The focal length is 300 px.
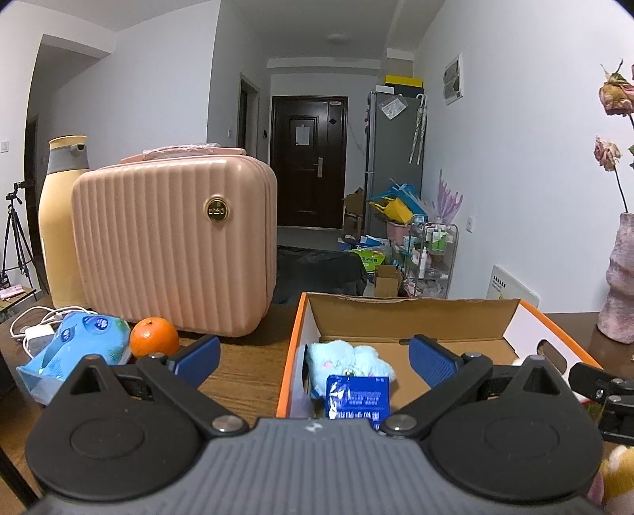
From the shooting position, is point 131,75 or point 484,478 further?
point 131,75

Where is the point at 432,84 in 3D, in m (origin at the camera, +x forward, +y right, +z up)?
(2.220, 1.083, 1.665)

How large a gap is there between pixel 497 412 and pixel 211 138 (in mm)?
2842

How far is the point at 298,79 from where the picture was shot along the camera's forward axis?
13.127 feet

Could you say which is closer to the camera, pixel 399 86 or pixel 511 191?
pixel 511 191

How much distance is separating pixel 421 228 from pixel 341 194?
2.823 metres

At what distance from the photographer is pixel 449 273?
1.922 metres

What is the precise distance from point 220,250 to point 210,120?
251.0 centimetres

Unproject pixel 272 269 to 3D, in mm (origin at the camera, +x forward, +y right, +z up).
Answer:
(427, -63, -7)

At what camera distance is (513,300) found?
36.7 cm

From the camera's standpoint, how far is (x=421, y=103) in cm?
248.2

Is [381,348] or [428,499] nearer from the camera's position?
[428,499]

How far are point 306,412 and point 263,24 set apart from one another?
3772mm

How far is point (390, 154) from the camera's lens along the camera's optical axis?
8.829 ft

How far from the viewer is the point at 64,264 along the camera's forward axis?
37.4 cm

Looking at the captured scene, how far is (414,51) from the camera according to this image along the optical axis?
271.9 cm

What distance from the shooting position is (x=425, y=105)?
2470mm
